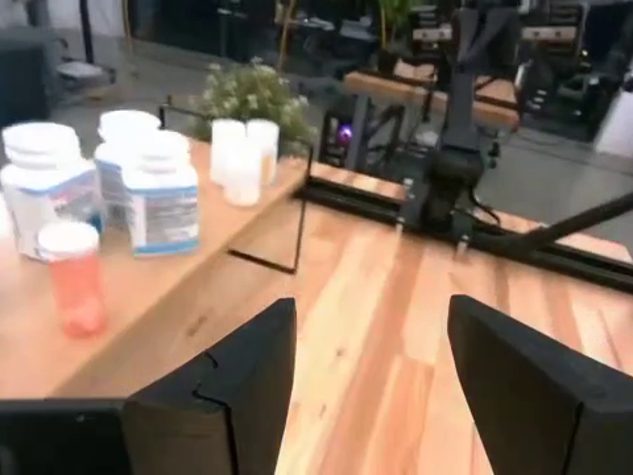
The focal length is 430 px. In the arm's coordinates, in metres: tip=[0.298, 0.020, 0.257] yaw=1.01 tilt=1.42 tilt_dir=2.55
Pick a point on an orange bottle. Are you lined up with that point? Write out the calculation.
Orange bottle: at (73, 269)
Spot straight below the gripper: below the picture
Error right in the picture ≈ -0.132 m
Error up in the picture ≈ 0.097 m
Picture right, in the arm's axes = (cos(yaw), sin(yaw)) = (cos(1.01), sin(1.01)) = (0.532, 0.847)
Picture up, in the arm's axes = (-sin(yaw), cos(yaw)) = (-0.847, 0.532)
Move = error right × picture right + error up × picture up = -0.132 × (0.532, 0.847) + 0.097 × (-0.847, 0.532) = (-0.152, -0.060) m
New position = tip + move = (0.298, 0.020) + (-0.152, -0.060) = (0.146, -0.040) m
Length of the move = √((-0.152)² + (-0.060)²) = 0.163 m
Lined up (within 0.02 m)? 0.163 ≥ 0.02, so no
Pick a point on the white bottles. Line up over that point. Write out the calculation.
White bottles: at (157, 198)
Spot straight below the gripper: below the picture
Error right in the picture ≈ -0.119 m
Error up in the picture ≈ 0.182 m
Picture right, in the arm's axes = (cos(yaw), sin(yaw)) = (cos(1.01), sin(1.01)) = (0.532, 0.847)
Picture up, in the arm's axes = (-sin(yaw), cos(yaw)) = (-0.847, 0.532)
Move = error right × picture right + error up × picture up = -0.119 × (0.532, 0.847) + 0.182 × (-0.847, 0.532) = (-0.217, -0.004) m
New position = tip + move = (0.298, 0.020) + (-0.217, -0.004) = (0.081, 0.016) m
Length of the move = √((-0.217)² + (-0.004)²) = 0.217 m
Lined up before the move (within 0.02 m)? 0.217 ≥ 0.02, so no
